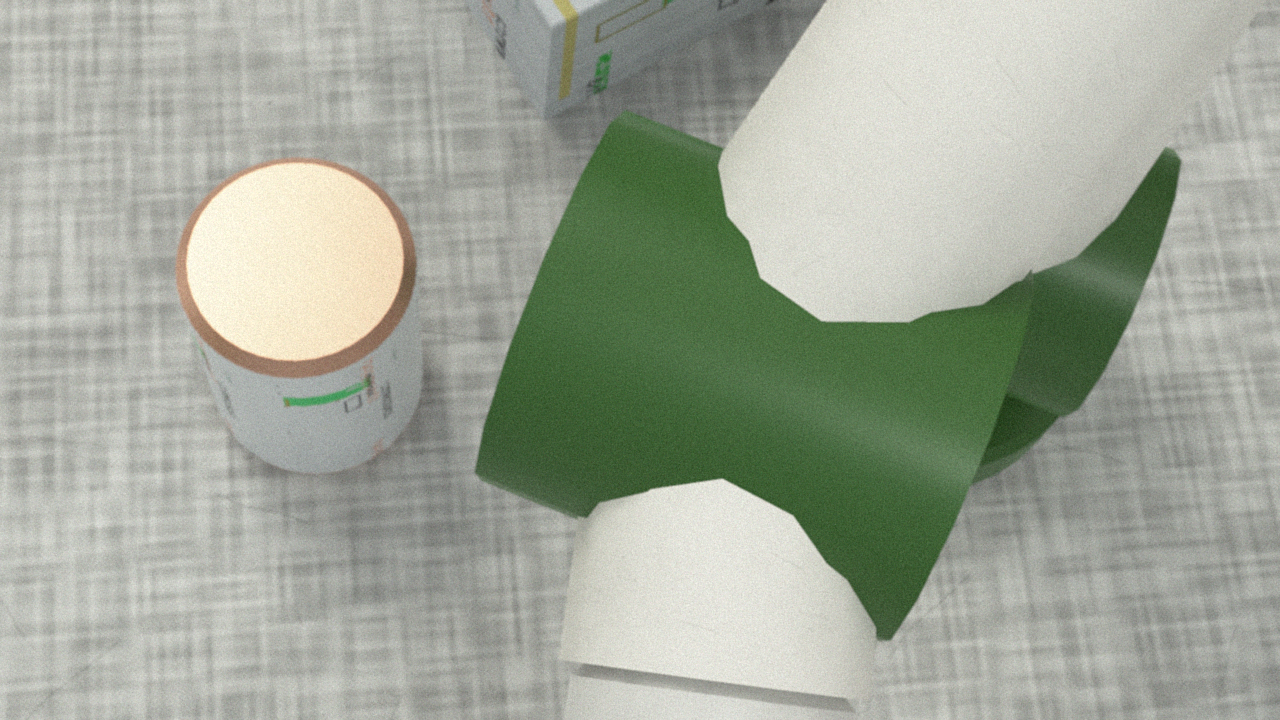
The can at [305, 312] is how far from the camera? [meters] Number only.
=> 0.603
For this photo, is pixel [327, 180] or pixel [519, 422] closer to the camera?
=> pixel [519, 422]
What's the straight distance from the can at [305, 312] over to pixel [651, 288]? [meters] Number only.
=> 0.217
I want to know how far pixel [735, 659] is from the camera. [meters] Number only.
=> 0.413
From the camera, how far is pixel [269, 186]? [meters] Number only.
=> 0.616
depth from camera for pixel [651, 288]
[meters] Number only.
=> 0.413
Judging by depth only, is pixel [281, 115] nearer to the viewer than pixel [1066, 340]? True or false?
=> false
